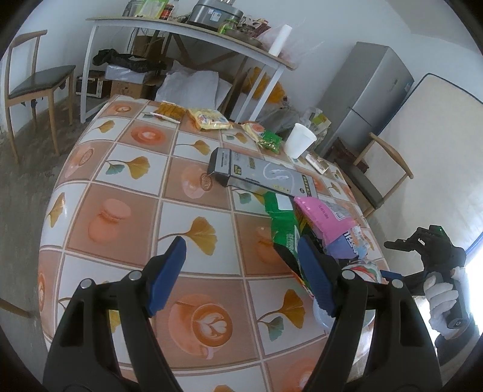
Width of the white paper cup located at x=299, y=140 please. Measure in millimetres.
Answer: 64 mm
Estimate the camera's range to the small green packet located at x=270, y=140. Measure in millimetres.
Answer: 439 mm
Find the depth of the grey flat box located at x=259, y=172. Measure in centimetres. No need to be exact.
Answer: 31 cm
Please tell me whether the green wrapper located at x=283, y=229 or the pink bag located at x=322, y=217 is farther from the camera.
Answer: the pink bag
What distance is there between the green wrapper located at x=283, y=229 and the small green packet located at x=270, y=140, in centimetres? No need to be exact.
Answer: 30 cm
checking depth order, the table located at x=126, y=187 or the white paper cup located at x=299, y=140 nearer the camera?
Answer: the table
